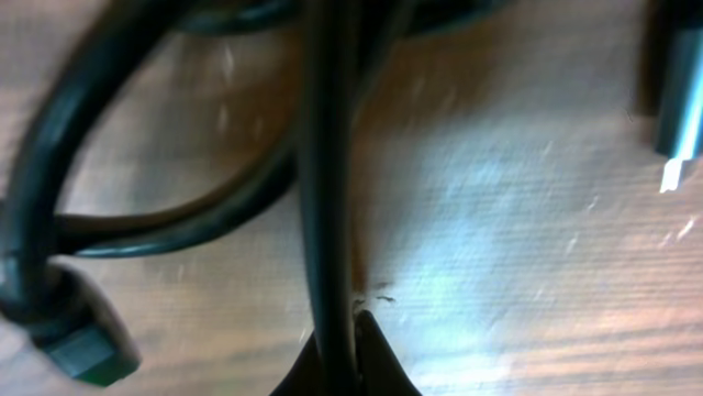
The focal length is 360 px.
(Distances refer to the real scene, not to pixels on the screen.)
The segment joining pixel (162, 297) and pixel (241, 283) has a length of 2.8 centimeters.
The estimated distance from pixel (464, 341) to pixel (205, 336) is 8.3 centimeters.
Between pixel (162, 297) and pixel (444, 254), the greater distance from the camera belongs to pixel (162, 297).
